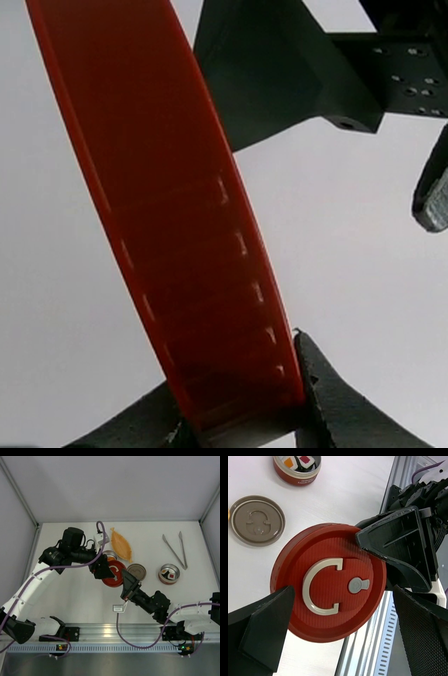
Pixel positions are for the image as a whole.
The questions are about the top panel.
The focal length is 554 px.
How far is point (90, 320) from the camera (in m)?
0.647
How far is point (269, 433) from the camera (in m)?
0.083
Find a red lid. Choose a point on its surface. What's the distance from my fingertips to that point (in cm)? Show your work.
Where the fingertips would meet: at (255, 338), depth ≈ 14.9 cm
Red lid: at (171, 203), depth ≈ 8.0 cm
Ahead = object depth - fingertip depth = 8.0 - 14.9 = -6.9 cm
Right of the fingertips ≈ -1.0 cm
Down from the fingertips ≈ -2.9 cm
Straight-line distance = sqrt(ahead^2 + right^2 + down^2) = sqrt((-6.9)^2 + (-1.0)^2 + (-2.9)^2) = 7.6 cm
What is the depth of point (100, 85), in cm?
7.7
